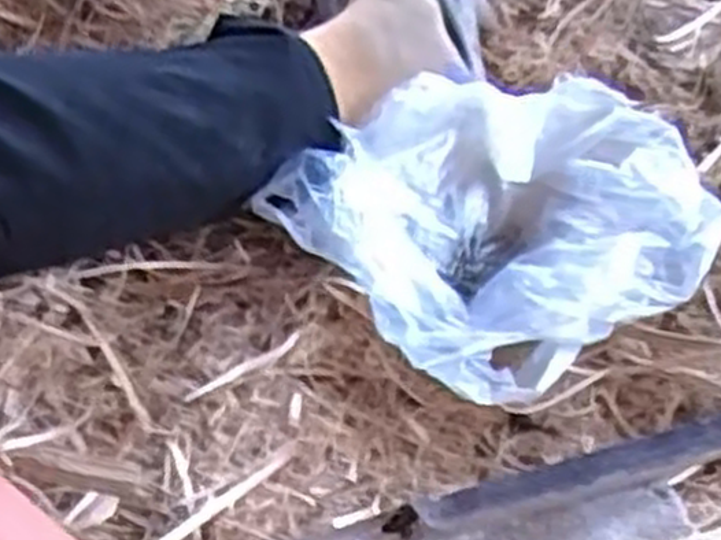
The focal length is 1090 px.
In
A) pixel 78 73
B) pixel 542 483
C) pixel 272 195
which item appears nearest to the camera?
pixel 542 483

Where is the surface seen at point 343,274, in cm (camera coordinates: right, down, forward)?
(-1.1, 0.3, 70.6)

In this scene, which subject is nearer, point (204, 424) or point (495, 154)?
point (204, 424)

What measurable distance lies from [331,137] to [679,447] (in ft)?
0.972

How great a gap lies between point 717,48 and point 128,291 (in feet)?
1.569

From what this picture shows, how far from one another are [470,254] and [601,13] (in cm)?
24.0

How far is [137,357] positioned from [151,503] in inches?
4.32

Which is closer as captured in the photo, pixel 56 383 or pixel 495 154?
pixel 56 383

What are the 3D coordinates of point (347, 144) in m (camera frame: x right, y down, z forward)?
(-0.008, -0.079, 0.698)

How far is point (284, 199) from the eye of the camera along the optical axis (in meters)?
0.710

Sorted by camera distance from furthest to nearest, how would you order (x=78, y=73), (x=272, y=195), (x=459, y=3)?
1. (x=459, y=3)
2. (x=272, y=195)
3. (x=78, y=73)

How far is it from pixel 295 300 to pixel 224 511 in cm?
16.4

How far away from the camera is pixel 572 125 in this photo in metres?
0.764

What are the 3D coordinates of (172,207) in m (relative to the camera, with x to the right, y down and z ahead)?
(-0.116, -0.038, 0.680)

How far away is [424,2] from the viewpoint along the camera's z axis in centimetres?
80.2

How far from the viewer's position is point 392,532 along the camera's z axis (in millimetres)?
520

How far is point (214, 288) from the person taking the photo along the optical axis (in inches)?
28.95

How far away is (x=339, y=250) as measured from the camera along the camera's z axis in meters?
0.690

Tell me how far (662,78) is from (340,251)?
0.315 meters

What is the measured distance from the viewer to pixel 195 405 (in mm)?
679

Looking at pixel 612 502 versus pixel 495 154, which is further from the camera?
pixel 495 154

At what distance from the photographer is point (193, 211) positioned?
0.696m

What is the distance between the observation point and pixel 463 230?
76.8 cm
